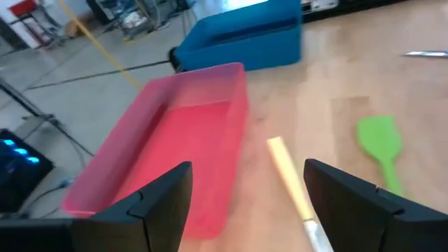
**Tap the green utensil at (379, 135) on its side nearest the cream-handled knife at (287, 170). Does it scoot left or right as the camera sees it?**
right

**To measure how far the cream-handled knife at (287, 170) is from the gripper, holding the tape's zero end at the gripper, which way would the tape run as seen from the camera, left or right?**
right

**Seen from the wrist camera, should the robot steer its gripper right or left to retreat from the green utensil at (379, 135)?**
left

